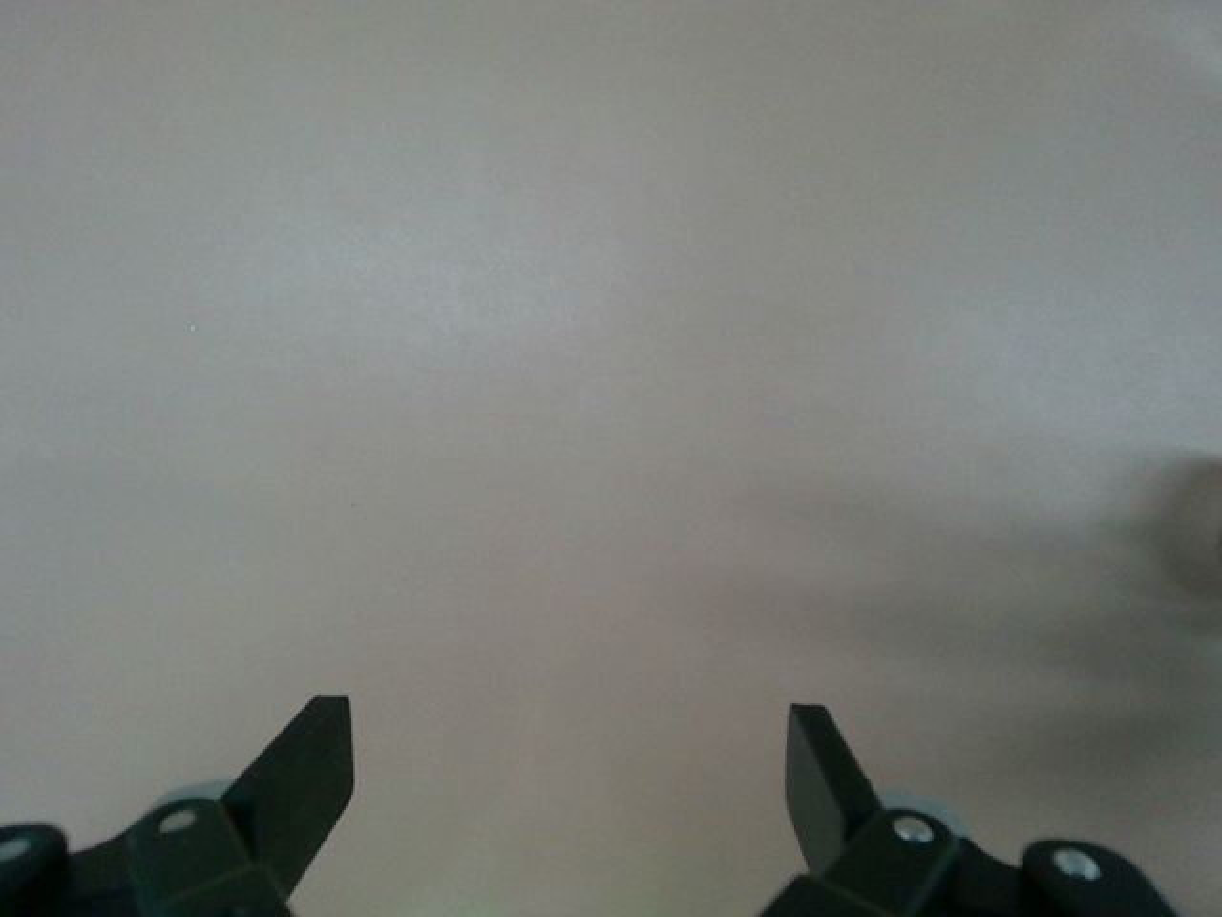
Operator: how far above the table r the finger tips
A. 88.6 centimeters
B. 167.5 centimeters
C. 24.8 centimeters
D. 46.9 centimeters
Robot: D. 46.9 centimeters
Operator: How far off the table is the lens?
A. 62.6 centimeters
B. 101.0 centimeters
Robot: A. 62.6 centimeters
